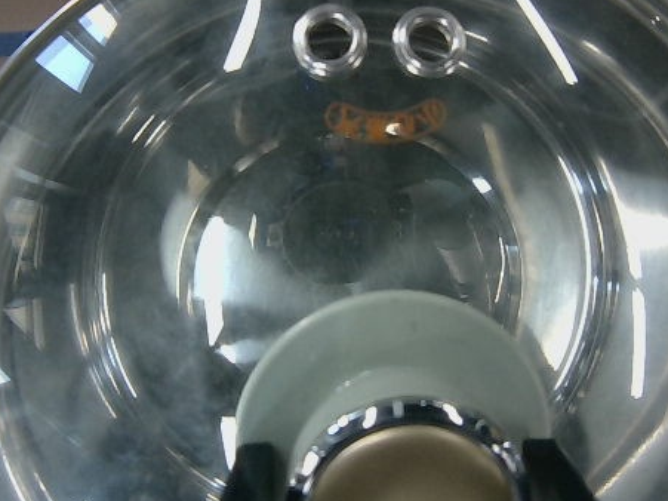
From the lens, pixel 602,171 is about 21.8 centimeters away.
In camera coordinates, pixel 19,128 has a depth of 16.9 centimeters.
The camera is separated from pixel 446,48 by 20.2 centimeters.
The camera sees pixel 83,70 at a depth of 17.2 centimeters.
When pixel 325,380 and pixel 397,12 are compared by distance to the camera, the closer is pixel 325,380.
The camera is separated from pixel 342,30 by 18.9 centimeters.
